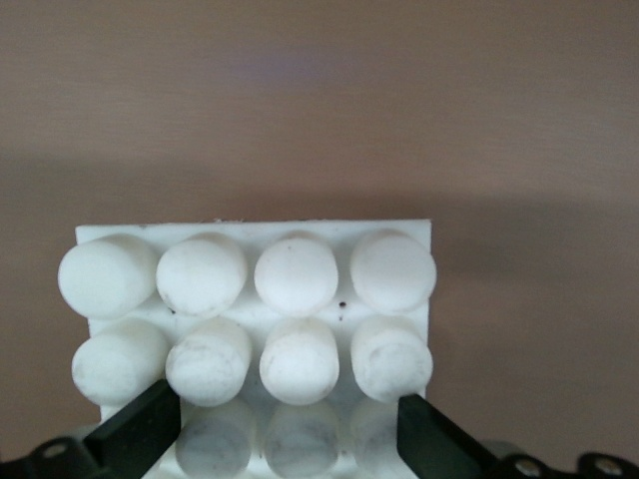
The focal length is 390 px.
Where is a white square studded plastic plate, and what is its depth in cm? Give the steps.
Pixel: (278, 326)
Opposite edges: (77, 352), (427, 349)
Size in the image = sqrt((427 - 77)**2 + (352 - 349)**2) = 350 px
Real size ~ 11.3 cm
Depth = focal length * real size / size in the image = 390 * 11.3 / 350 = 12.6 cm
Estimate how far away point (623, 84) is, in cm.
13.6
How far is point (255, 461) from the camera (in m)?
0.144
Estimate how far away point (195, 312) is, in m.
0.126
